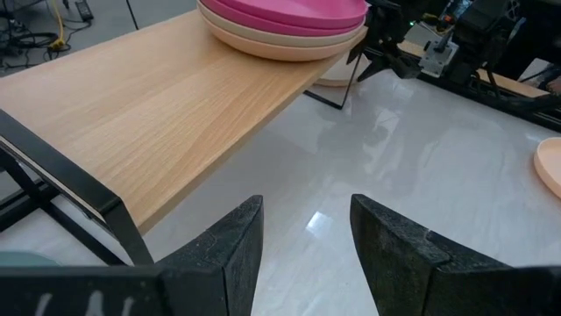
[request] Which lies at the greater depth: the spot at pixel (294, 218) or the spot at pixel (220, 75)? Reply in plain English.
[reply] The spot at pixel (294, 218) is the more distant one.
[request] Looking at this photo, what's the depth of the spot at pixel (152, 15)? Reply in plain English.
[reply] Estimated at 2488 millimetres.
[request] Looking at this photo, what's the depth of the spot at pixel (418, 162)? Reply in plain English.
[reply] 449 millimetres from the camera.
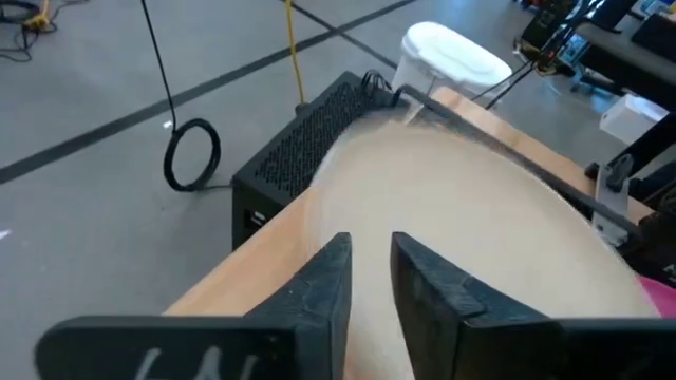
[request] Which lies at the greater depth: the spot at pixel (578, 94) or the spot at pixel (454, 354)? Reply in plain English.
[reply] The spot at pixel (578, 94) is the more distant one.
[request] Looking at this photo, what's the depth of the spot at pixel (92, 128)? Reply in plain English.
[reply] Estimated at 1425 millimetres.
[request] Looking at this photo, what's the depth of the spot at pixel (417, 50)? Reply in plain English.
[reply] 1258 millimetres from the camera.
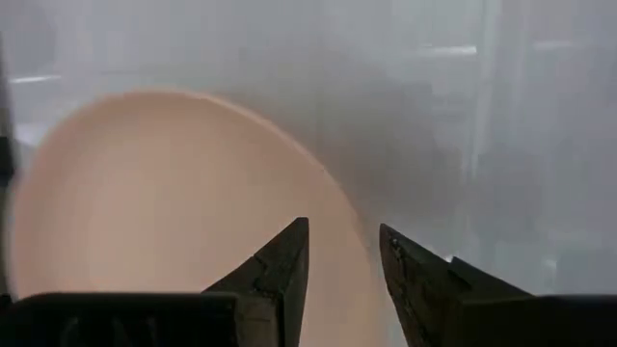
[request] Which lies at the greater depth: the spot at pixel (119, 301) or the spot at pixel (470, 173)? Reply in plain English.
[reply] The spot at pixel (470, 173) is the more distant one.
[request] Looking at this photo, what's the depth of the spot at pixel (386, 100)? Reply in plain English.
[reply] Estimated at 124 millimetres.
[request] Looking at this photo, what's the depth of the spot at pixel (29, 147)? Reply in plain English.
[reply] 182 millimetres from the camera.
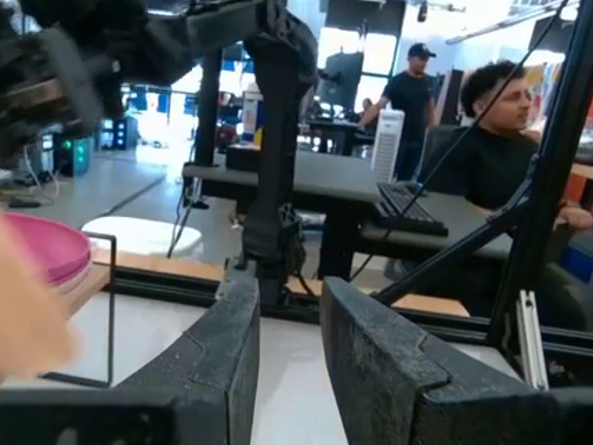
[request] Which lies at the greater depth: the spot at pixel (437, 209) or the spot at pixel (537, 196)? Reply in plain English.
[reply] The spot at pixel (437, 209) is the more distant one.
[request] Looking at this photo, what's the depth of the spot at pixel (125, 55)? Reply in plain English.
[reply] Estimated at 344 millimetres.
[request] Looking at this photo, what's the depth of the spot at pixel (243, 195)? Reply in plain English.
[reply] 1017 millimetres from the camera.
